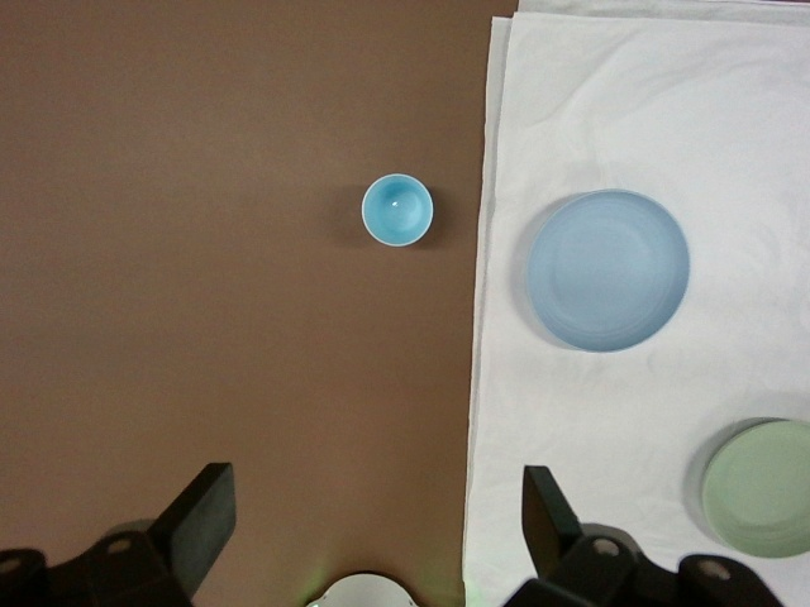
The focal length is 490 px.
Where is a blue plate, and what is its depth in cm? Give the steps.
Pixel: (609, 258)
Edge pixels: (548, 329), (666, 211)
Size in pixels = sqrt((666 - 548)^2 + (329 - 211)^2) = 167 px
Actual size: about 20.0 cm
Depth = focal length * actual size / size in pixels = 490 * 20.0 / 167 = 58.7 cm
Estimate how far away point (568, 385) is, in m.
0.637
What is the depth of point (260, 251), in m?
0.616
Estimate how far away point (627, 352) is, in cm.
62.8
